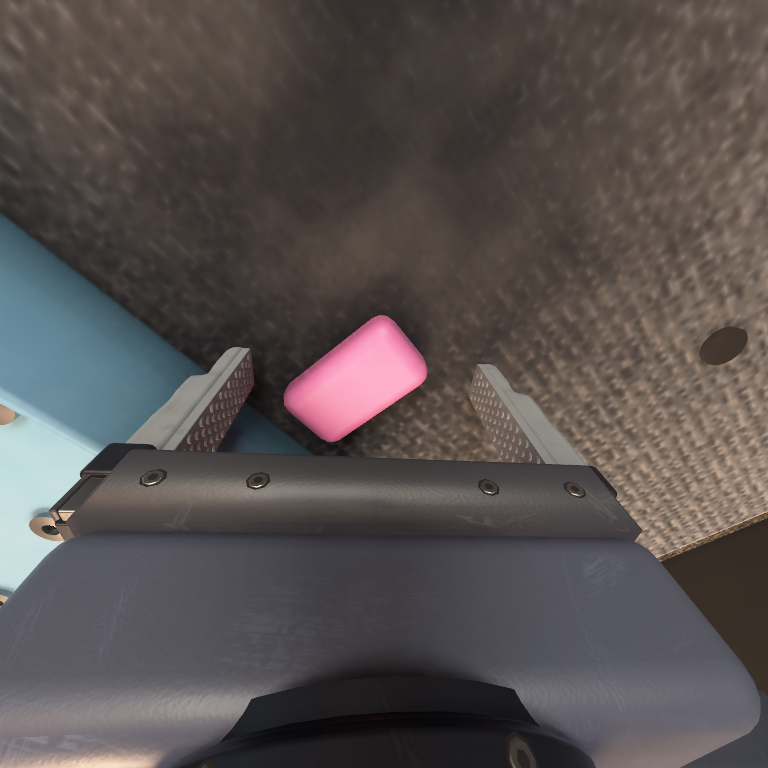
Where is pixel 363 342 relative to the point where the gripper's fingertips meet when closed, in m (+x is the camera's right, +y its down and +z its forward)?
(0.000, -0.013, -0.018)

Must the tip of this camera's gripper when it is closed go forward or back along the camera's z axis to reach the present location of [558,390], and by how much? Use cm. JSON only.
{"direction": "forward", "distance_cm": 2.5}

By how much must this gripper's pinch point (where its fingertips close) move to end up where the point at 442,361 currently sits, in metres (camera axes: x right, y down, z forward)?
(0.041, -0.007, 0.011)

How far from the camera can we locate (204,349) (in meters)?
0.164

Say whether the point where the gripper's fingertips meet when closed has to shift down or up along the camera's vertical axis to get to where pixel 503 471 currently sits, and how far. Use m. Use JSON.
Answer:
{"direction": "down", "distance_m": 0.026}

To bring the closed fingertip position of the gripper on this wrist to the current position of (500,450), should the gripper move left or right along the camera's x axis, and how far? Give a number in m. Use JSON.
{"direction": "right", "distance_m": 0.056}

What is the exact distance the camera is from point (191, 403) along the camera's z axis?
109 millimetres

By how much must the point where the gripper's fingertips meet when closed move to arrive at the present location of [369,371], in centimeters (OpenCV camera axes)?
(0.2, -0.1, -1.3)

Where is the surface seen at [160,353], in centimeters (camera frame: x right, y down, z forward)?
(-10.2, -1.4, 14.8)

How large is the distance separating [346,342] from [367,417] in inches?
1.57

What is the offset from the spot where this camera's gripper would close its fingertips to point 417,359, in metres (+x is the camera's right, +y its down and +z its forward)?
(0.025, -0.006, -0.010)

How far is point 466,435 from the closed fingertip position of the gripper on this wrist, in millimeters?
81

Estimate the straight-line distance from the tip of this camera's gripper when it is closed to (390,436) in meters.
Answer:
0.053

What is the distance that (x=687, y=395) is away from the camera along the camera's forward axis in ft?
0.644

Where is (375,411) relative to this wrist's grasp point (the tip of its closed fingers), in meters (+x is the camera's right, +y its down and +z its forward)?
(0.005, 0.019, 0.000)

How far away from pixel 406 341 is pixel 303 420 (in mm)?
65

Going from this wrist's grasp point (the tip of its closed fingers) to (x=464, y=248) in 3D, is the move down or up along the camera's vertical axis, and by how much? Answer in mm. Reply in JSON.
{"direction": "up", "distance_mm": 56}

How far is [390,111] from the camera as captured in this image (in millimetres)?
121

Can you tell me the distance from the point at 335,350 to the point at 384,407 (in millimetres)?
38

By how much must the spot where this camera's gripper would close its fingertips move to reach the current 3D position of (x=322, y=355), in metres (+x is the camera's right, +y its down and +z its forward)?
(-0.023, -0.010, 0.006)
